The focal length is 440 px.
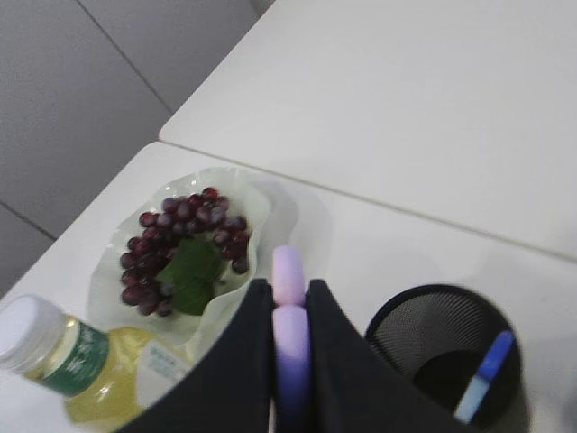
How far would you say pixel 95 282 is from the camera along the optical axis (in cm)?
49.1

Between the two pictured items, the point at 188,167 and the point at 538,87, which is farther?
the point at 188,167

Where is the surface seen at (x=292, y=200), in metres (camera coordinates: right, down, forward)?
(0.002, 0.001, 0.517)

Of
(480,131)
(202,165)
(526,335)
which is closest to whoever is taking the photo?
(526,335)

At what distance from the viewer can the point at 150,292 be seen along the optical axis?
44.4cm

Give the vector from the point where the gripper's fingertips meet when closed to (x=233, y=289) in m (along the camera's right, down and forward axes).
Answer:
(-0.060, 0.069, 0.346)

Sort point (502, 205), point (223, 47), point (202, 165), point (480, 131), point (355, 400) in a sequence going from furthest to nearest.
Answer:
1. point (223, 47)
2. point (202, 165)
3. point (480, 131)
4. point (502, 205)
5. point (355, 400)

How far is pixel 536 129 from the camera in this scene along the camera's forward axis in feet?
1.380

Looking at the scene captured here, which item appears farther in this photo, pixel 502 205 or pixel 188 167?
pixel 188 167

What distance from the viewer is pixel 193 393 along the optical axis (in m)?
0.069

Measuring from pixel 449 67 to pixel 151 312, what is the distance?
439 mm

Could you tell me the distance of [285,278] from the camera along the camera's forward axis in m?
0.107

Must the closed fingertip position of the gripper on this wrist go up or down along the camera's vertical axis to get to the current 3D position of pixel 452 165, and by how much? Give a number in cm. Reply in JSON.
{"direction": "up", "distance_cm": 5.9}

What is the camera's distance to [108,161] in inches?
43.34

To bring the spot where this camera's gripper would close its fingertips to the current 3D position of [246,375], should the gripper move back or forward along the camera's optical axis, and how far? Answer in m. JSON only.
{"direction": "back", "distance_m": 0.046}

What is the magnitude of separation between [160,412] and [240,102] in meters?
0.683

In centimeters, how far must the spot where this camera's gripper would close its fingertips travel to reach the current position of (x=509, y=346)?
15.5

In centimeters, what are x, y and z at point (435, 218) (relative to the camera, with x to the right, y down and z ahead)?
(13.4, 1.8, 41.3)

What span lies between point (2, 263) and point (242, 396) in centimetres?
113.2

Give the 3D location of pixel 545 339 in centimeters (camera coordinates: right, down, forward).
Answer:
(17.8, 9.8, 31.1)

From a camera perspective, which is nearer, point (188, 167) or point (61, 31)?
point (188, 167)

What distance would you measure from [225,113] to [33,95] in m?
0.503

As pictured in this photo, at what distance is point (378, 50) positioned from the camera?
2.042 ft

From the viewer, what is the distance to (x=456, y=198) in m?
0.415

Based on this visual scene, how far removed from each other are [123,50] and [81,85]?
0.130m

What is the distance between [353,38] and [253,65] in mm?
191

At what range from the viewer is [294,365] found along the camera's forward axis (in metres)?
0.089
